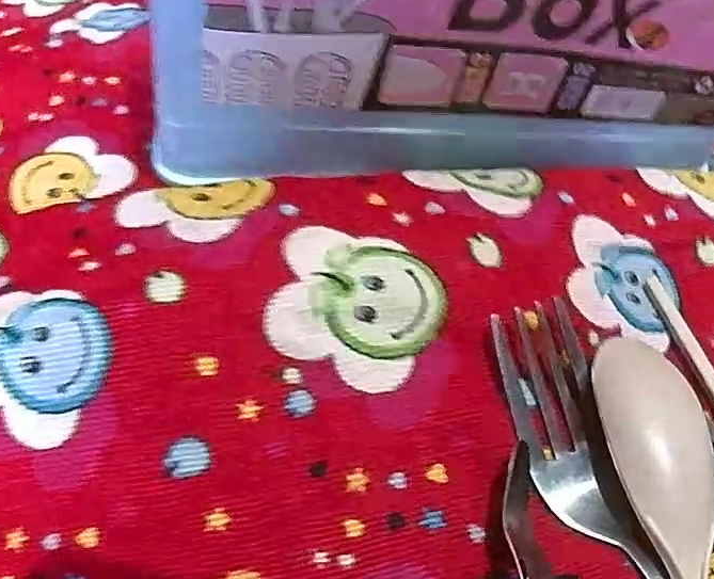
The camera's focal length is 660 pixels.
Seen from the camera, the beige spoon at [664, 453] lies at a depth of 129 millimetres.
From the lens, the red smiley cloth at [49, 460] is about 126 millimetres away.
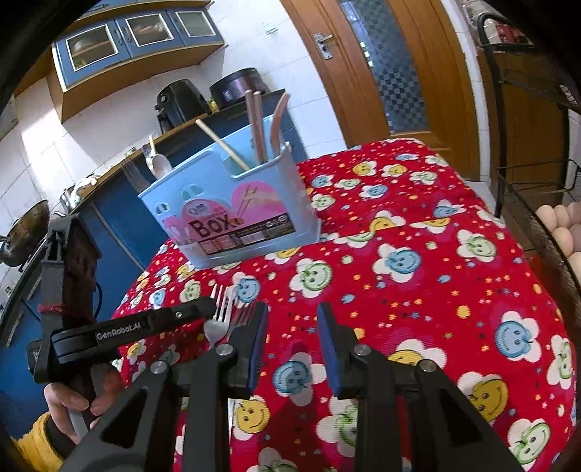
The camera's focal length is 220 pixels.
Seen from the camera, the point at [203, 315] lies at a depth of 181 millimetres.
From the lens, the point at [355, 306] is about 155 millimetres away.
